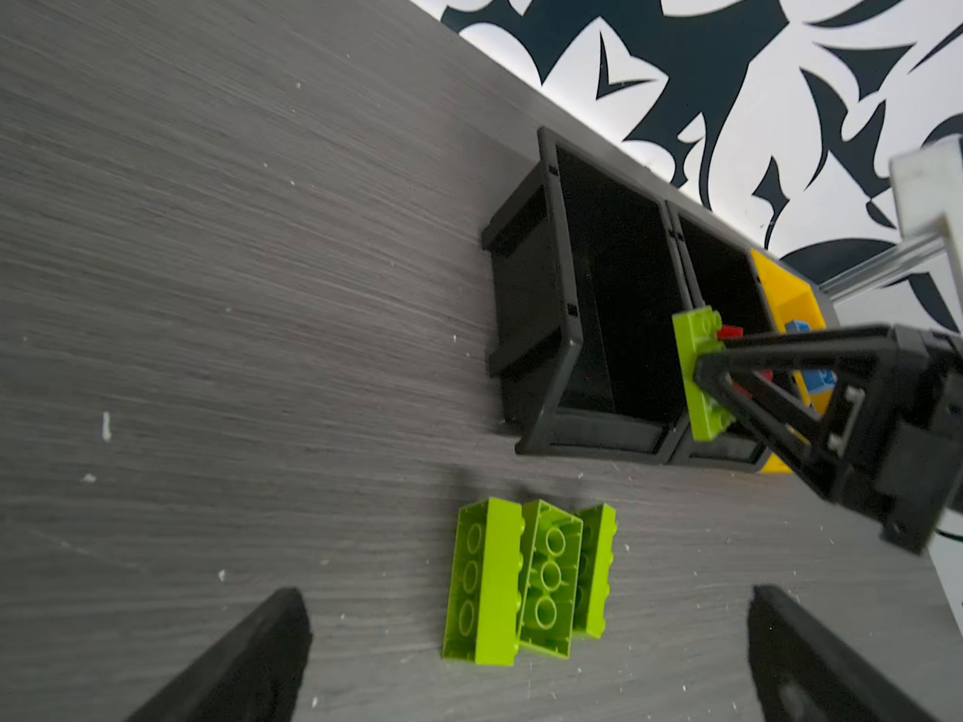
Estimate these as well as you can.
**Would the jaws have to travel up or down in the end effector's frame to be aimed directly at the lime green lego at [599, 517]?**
Down

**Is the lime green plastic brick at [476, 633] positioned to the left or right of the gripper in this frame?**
Left

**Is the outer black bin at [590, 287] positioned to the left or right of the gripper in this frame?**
Right

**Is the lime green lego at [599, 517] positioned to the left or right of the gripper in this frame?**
Right

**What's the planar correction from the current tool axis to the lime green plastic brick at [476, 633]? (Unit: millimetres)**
Left 18 mm, down 93 mm

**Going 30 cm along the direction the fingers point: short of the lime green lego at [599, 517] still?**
No

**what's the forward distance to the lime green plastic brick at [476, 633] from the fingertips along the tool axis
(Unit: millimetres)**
59 mm

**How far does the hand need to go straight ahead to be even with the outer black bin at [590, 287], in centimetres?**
29.4 cm

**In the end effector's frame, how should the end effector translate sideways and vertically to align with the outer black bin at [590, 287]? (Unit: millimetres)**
Right 59 mm, down 31 mm

